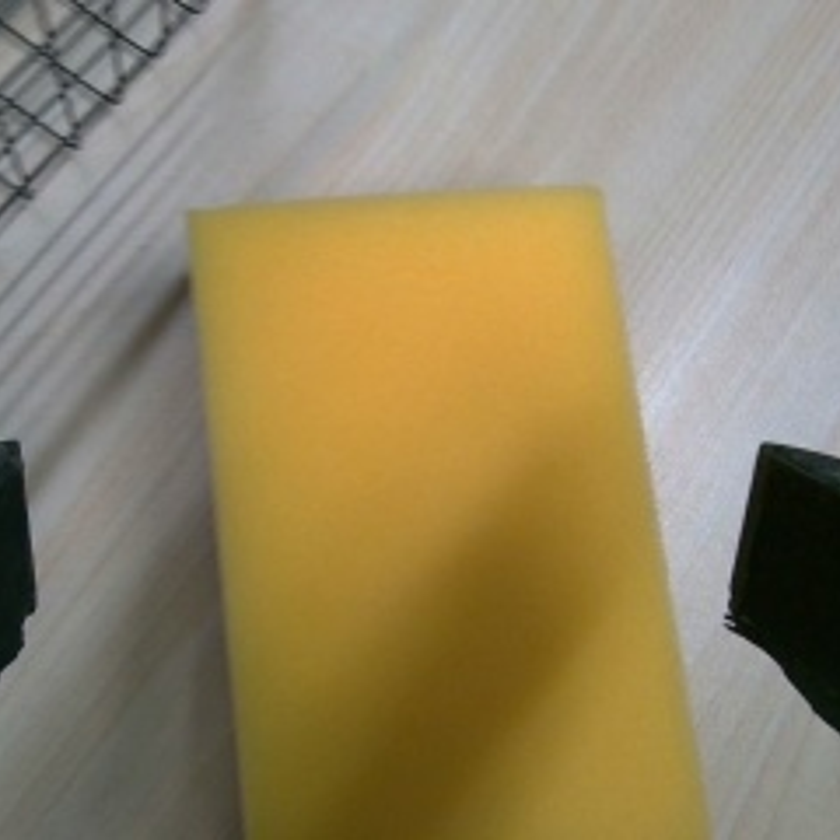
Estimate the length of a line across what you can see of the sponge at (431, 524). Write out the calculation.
True span ≈ 6.6 cm
Opposite edges: (222, 545), (650, 504)
Span in the image = sqrt((650 - 222)^2 + (545 - 504)^2) = 430 px
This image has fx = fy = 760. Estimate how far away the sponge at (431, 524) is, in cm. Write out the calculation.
Depth = focal length * true span / span in the image = 760 * 6.6 / 430 = 11.7 cm
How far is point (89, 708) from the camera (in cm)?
13.2
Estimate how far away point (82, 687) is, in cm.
13.2
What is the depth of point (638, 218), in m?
0.161
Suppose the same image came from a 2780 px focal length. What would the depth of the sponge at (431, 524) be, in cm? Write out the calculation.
Depth = focal length * true span / span in the image = 2780 * 6.6 / 430 = 42.7 cm
